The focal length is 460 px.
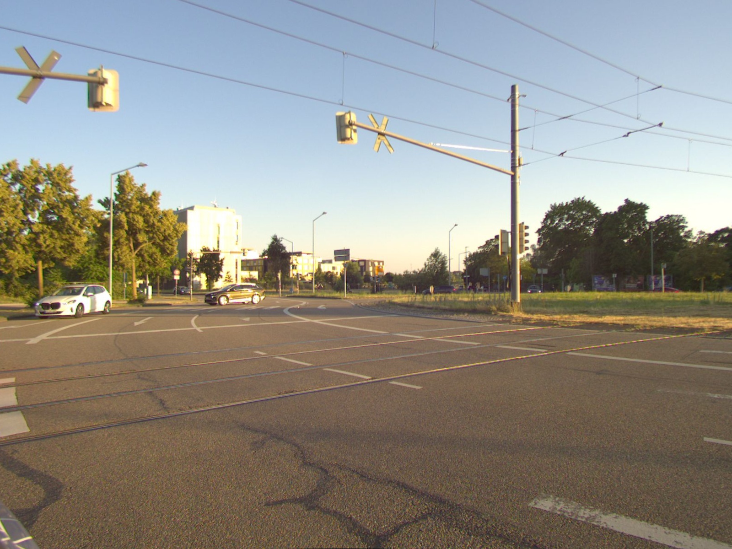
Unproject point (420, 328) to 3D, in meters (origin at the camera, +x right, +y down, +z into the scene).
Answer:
(1.66, 1.59, 14.01)

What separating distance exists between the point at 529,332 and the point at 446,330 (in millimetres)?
2374

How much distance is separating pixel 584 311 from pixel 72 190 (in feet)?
97.9

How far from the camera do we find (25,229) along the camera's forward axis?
26544mm

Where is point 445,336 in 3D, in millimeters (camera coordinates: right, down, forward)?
(2046, 1575, 11926)

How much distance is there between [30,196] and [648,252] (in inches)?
3415

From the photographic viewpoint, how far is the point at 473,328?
13713 mm

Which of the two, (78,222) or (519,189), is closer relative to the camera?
(519,189)

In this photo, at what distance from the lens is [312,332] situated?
528 inches

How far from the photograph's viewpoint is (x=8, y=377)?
7168mm

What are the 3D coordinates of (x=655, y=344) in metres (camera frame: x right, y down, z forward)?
(6.12, 1.44, 9.93)

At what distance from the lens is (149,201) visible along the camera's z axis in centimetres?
3681

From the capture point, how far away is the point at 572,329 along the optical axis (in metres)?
12.8

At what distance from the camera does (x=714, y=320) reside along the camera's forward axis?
14.8 metres

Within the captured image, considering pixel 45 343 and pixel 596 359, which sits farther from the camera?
pixel 45 343

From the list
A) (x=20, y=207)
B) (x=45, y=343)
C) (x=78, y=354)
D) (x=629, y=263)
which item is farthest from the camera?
(x=629, y=263)

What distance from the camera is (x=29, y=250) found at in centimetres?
2619

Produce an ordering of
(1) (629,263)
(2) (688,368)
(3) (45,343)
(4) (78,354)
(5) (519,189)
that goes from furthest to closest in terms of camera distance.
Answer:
1. (1) (629,263)
2. (5) (519,189)
3. (3) (45,343)
4. (4) (78,354)
5. (2) (688,368)

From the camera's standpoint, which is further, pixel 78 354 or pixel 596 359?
pixel 78 354

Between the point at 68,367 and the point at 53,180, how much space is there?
24917 mm

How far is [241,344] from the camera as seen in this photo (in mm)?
10840

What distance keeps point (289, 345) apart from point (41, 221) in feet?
79.1

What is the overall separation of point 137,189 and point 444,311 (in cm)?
2903
